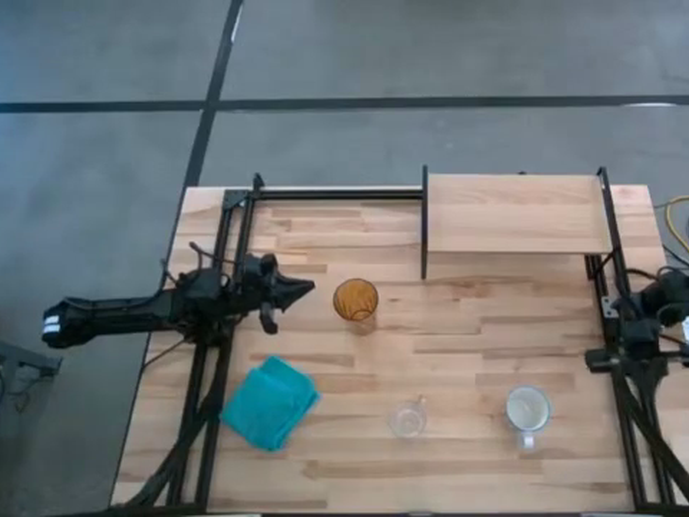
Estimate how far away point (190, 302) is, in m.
0.827
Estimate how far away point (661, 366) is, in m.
0.750
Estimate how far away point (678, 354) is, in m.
0.748
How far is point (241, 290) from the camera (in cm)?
85.6
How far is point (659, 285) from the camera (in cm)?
77.5
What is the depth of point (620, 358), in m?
0.766
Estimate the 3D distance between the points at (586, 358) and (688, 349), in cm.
15.9
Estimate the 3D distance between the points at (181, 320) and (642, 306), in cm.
83.3
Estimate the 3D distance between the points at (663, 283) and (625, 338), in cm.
11.2
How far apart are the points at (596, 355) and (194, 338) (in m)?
0.766
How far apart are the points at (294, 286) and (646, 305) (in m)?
0.649
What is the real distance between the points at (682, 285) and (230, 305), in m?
0.794
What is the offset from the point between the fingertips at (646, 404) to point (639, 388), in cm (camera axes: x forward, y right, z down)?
1.1, -0.6, -2.2
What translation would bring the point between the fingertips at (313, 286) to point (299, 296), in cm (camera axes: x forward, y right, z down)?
-1.0, -2.6, 1.9
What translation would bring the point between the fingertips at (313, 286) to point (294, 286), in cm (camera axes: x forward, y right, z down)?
-1.6, -3.3, -0.1
